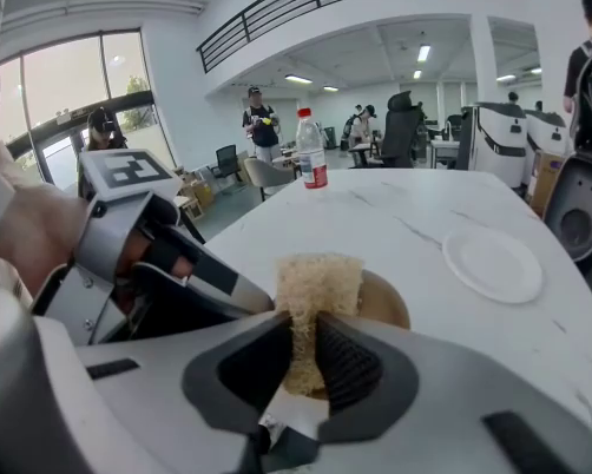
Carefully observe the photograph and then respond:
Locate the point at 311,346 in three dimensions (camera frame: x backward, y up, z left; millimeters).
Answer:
(-99, -66, -9)

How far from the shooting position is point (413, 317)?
15.8cm

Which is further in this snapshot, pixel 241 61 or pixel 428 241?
pixel 241 61

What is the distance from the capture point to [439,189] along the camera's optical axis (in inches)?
14.48

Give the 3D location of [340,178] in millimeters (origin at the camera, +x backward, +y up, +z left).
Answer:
(-571, 198, -149)

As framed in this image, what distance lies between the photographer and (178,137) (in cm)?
309.0

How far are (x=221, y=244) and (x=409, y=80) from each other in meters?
7.598

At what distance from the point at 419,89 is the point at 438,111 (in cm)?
102.4

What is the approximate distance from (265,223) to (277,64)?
4414 millimetres

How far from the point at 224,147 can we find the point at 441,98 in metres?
7.046

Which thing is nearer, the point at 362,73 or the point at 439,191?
the point at 439,191

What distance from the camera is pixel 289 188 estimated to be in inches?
23.07

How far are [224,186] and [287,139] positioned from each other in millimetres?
2820

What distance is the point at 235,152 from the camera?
338.9 cm

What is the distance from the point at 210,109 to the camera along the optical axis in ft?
11.308

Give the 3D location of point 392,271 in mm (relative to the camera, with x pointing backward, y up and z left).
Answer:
(-217, -48, -127)

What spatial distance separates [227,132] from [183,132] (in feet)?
3.756

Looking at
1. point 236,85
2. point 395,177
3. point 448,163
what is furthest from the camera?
point 236,85

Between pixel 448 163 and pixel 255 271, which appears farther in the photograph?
pixel 448 163

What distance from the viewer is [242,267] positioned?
295 mm

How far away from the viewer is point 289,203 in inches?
18.87

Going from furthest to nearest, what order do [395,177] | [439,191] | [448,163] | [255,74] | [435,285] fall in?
1. [255,74]
2. [448,163]
3. [395,177]
4. [439,191]
5. [435,285]

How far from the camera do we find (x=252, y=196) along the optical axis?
3.332m
